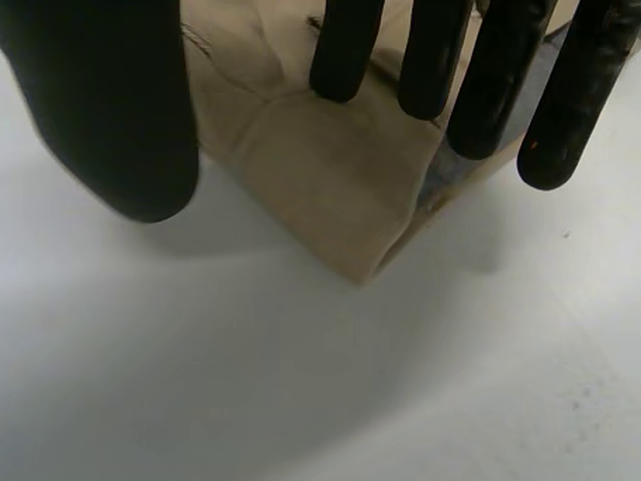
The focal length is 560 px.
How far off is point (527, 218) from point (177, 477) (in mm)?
126

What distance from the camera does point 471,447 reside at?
120 mm

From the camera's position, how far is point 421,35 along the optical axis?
0.462 feet

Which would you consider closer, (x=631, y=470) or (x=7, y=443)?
(x=7, y=443)

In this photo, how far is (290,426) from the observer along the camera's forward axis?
0.109 metres

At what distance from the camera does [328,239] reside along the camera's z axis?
13.3 centimetres

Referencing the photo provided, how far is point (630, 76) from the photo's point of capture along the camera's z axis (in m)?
0.301

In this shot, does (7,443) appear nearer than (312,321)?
Yes

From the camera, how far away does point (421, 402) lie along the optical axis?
0.121 metres

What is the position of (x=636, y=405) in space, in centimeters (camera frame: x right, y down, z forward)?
(8.4, 4.4, 14.4)

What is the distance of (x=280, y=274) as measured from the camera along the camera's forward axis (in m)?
0.126

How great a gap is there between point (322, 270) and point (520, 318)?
2.24 inches

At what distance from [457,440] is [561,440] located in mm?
29

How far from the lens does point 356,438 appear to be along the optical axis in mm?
112

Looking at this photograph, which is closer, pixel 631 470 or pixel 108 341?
pixel 108 341

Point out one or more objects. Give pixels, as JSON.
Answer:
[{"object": "shorts", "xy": [300, 156]}]

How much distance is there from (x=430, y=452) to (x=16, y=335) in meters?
0.082

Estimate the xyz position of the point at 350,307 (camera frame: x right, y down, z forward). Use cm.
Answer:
(0.7, 1.5, 12.8)
